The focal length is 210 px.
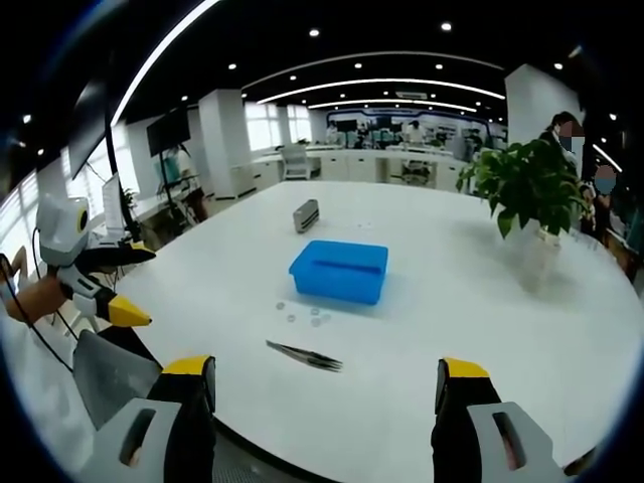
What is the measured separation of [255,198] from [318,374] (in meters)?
0.941

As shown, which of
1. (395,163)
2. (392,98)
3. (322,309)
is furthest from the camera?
(392,98)

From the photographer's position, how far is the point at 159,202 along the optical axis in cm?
160.3

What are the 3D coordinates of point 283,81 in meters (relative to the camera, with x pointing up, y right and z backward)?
(3.935, -0.922, -3.468)

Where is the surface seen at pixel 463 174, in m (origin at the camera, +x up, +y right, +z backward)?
(0.242, 0.406, -0.492)

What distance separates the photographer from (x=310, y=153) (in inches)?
121.05

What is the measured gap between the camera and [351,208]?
2.465 feet

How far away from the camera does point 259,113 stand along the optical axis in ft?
15.477

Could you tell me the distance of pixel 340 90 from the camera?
176.18 inches

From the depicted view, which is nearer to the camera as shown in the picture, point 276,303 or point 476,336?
point 476,336

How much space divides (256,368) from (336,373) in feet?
0.374

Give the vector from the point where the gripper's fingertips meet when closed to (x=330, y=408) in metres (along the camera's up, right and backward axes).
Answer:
(-0.120, 0.003, -0.085)

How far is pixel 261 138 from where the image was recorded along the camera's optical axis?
509.9 cm

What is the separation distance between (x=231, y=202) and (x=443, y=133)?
5.499 meters

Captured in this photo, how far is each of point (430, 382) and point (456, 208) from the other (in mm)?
726

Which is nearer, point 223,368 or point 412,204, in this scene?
point 223,368

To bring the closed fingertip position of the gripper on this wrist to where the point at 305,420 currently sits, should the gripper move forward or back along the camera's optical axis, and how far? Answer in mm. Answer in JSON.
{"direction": "forward", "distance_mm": 73}

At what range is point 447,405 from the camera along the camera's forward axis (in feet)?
0.198

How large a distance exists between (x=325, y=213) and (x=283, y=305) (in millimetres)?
435

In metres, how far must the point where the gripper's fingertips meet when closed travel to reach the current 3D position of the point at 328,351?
0.175

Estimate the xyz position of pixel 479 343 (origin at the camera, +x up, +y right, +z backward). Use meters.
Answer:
(-0.135, 0.243, -0.248)

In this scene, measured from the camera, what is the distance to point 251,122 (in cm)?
460.1

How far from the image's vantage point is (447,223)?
23.85 inches

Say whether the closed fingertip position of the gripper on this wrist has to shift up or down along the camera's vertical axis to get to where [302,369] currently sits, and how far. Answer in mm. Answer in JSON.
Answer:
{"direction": "down", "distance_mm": 92}

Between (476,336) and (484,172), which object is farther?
(484,172)

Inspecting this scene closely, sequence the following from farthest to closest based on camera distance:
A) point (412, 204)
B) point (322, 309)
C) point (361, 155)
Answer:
1. point (361, 155)
2. point (412, 204)
3. point (322, 309)

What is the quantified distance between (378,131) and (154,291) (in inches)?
227.19
